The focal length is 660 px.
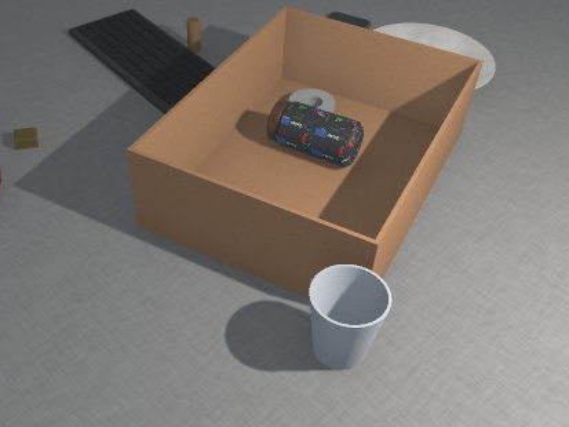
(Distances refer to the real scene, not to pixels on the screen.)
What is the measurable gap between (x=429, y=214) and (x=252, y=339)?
30.7 cm

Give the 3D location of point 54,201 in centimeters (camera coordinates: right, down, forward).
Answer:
(-29.7, -1.5, 84.7)

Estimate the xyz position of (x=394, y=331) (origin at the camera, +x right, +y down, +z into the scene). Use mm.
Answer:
(121, 130, 730)

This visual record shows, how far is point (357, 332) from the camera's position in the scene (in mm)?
626

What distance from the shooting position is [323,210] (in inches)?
33.94

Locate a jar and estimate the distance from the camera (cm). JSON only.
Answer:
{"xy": [316, 132], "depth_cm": 89.5}

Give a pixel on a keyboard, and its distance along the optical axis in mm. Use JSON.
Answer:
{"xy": [143, 57], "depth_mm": 1083}

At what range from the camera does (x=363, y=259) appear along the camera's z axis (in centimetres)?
67.8

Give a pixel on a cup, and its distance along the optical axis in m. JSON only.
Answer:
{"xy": [349, 305], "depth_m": 0.704}

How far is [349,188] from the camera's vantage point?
89.7cm

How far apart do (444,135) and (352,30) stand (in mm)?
248

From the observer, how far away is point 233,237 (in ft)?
2.463

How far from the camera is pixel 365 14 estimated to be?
4.155 feet

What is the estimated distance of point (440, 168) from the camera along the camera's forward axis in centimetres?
92.2

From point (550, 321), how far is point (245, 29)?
73.1cm

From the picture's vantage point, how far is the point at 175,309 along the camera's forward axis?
73.2cm

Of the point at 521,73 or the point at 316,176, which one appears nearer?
the point at 316,176

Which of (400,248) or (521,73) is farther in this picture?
(521,73)

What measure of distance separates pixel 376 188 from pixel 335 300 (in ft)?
0.808
